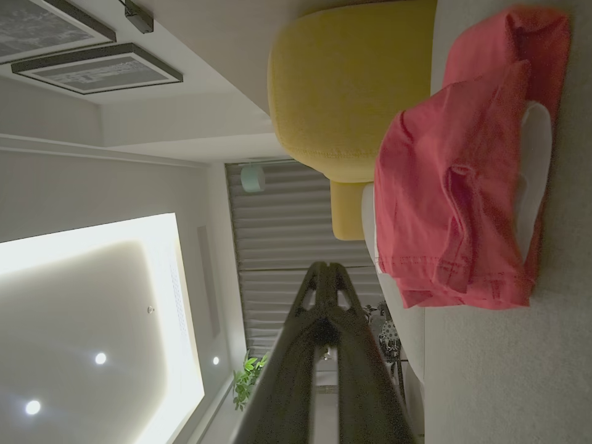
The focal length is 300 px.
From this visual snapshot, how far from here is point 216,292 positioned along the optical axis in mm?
4169

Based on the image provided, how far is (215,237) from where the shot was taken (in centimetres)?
409.3

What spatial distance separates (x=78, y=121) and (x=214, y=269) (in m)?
2.43

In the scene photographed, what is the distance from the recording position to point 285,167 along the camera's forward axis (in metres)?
3.85

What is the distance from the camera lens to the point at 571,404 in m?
0.15

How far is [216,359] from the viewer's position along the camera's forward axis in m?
4.13

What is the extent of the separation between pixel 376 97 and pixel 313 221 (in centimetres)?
327.7

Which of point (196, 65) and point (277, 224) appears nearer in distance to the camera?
point (196, 65)

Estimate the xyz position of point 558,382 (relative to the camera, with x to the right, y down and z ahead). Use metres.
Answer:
(0.158, 0.097, 0.159)

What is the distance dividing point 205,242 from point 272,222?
92.1 centimetres

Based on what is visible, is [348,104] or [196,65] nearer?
[348,104]

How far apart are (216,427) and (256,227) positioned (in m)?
2.41

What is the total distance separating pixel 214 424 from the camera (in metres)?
3.44

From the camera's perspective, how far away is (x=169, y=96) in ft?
6.68

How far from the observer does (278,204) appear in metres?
3.92

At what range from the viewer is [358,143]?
25.65 inches

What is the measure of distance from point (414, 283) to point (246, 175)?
11.965ft

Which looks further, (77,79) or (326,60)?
(77,79)

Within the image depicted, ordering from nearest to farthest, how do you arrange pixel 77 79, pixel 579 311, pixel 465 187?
1. pixel 579 311
2. pixel 465 187
3. pixel 77 79

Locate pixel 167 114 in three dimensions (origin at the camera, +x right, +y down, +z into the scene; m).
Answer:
(-0.807, -0.677, 2.058)

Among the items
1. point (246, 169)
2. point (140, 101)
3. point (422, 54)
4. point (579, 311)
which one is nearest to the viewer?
point (579, 311)

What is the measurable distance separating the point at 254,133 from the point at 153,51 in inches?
28.53

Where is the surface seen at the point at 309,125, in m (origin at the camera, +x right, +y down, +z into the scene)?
(0.030, -0.198, 0.646)
